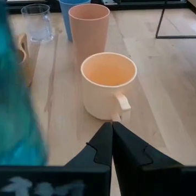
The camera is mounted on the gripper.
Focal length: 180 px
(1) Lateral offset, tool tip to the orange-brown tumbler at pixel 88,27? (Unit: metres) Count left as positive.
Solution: 0.020
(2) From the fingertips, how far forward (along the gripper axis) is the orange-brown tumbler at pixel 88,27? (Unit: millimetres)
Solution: 235
